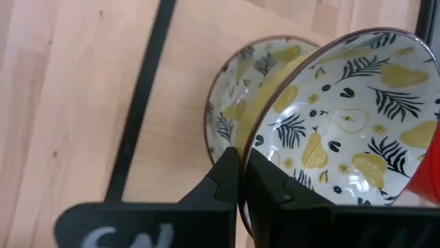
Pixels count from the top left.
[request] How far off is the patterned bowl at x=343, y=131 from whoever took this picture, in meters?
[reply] About 0.153 m.
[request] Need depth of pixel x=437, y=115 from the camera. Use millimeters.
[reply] Estimated at 134 mm.
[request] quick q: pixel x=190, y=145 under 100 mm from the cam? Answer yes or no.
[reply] no
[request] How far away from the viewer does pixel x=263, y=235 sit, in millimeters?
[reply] It's about 75 mm away.
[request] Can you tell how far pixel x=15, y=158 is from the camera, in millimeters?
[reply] I'd estimate 290 mm.
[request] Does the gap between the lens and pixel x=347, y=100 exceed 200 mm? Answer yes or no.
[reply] no
